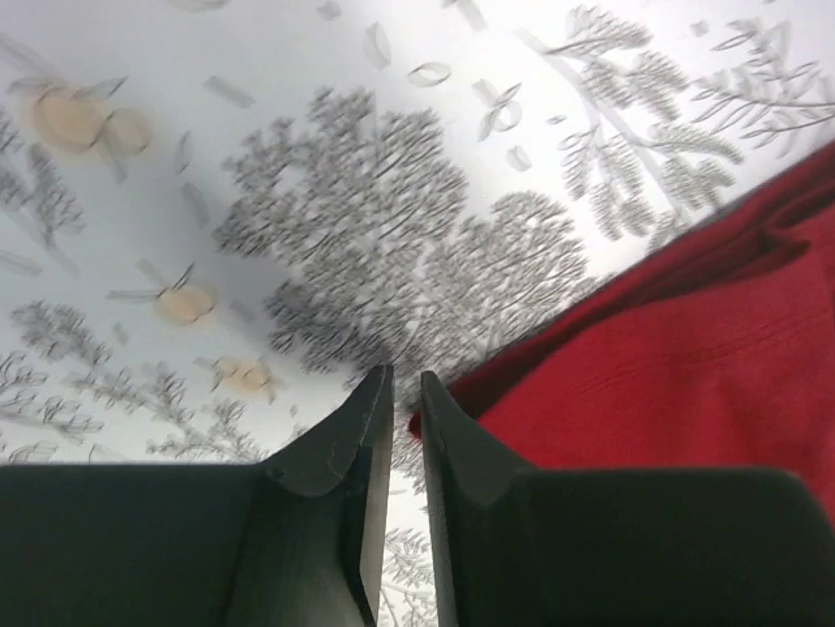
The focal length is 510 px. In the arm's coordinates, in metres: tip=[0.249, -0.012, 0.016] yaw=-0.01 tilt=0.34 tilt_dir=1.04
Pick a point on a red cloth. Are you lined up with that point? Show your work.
Red cloth: at (697, 362)
Spot straight below the gripper: (399, 369)
Gap right in the picture ~ 0.091 m
Gap up in the picture ~ 0.000 m
Picture right, in the arm's axes = (cos(yaw), sin(yaw)) = (cos(-0.01), sin(-0.01)) = (1.000, -0.010)
Picture up, in the arm's axes = (-sin(yaw), cos(yaw)) = (0.010, 1.000)
Move = gap right * picture right + gap up * picture up = 0.091 * (1.000, -0.010) + 0.000 * (0.010, 1.000) = (0.091, -0.001) m
New position = tip + move = (0.249, -0.012) + (0.091, -0.001) = (0.340, -0.013) m
Length of the move = sqrt(0.091**2 + (-0.001)**2) = 0.091 m
Lined up (within 0.02 m)? 0.091 >= 0.02, so no
